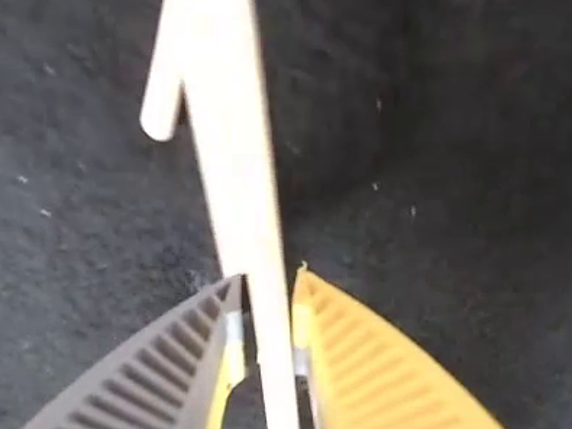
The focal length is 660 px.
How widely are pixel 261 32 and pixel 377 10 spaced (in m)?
0.021

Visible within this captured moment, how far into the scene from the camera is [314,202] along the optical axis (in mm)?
133

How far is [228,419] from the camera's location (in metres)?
0.158

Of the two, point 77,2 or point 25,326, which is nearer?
point 77,2

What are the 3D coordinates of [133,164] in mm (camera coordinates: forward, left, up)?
(130, 30, 10)

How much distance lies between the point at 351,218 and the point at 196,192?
32 mm

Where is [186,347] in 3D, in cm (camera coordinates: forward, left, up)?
(10.8, 1.6, -2.1)

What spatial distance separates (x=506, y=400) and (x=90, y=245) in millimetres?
102

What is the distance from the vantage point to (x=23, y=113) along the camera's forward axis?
0.409 feet

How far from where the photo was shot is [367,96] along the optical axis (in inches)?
4.83

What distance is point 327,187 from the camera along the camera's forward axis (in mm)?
132

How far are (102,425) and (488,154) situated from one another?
0.279 feet

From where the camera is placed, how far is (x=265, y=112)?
0.122 metres

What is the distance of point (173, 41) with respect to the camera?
11.7cm

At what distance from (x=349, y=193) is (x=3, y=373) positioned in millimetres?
91

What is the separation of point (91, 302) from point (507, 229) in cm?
9.0

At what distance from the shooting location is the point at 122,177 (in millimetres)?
131

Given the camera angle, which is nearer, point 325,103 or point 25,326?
point 325,103

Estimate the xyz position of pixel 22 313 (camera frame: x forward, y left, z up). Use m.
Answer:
(0.146, 0.058, -0.022)

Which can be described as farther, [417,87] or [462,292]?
[462,292]

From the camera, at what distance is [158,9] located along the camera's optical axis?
4.55 inches
